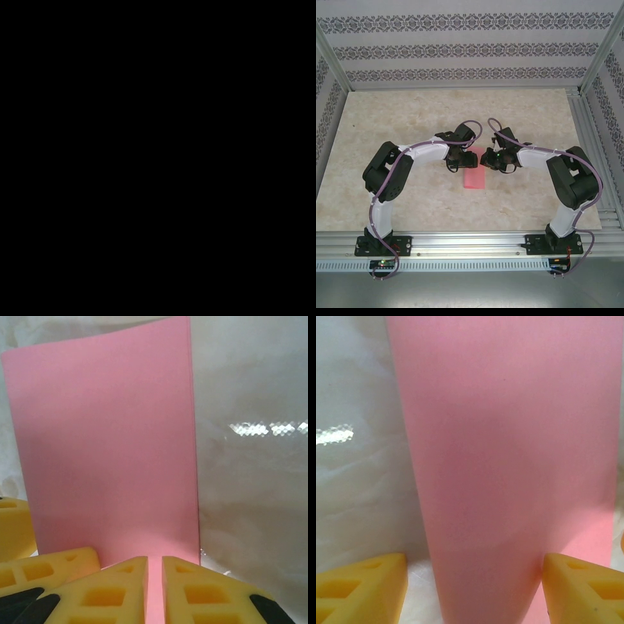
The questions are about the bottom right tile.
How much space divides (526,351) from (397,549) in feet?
0.269

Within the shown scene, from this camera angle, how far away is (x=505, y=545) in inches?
3.93

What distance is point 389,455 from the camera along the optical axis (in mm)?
82

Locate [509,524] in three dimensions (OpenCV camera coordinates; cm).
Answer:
(1.5, 2.1, 9.8)

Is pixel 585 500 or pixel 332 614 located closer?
pixel 332 614

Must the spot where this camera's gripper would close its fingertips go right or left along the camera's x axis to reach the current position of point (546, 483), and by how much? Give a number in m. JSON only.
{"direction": "right", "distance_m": 0.028}

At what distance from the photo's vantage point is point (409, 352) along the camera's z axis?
75 millimetres

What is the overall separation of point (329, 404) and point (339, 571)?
49mm

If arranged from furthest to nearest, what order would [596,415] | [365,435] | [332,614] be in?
[596,415] → [365,435] → [332,614]

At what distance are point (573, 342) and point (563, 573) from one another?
7.7 cm

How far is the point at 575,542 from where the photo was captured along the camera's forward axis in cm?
11.3

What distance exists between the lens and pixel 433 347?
7.6 cm

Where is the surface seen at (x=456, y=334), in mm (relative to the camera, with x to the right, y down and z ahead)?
(-4, -41, 76)

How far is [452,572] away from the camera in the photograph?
0.320ft

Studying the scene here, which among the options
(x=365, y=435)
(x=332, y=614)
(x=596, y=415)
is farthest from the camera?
(x=596, y=415)

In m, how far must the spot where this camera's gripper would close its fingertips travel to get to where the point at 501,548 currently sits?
0.013

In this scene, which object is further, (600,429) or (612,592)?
(600,429)

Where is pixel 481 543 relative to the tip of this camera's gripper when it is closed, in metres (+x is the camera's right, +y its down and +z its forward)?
(0.003, -0.007, 0.003)

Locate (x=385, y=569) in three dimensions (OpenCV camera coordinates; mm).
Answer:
(-25, 30, 75)

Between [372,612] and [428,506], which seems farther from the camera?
[428,506]

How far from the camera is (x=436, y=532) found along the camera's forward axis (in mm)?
92

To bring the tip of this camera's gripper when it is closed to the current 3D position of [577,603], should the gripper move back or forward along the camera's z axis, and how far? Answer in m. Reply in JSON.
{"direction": "back", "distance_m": 0.029}

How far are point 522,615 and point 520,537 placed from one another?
4.1 cm

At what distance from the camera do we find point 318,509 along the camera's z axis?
0.263ft

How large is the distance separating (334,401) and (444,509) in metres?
0.049

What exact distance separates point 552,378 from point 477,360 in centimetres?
2.9

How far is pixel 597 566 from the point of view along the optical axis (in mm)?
77
